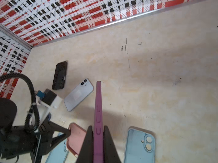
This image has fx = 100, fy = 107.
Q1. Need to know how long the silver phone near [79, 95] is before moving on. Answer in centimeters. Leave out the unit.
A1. 15.0

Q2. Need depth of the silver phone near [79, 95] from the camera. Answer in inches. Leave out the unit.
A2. 17.7

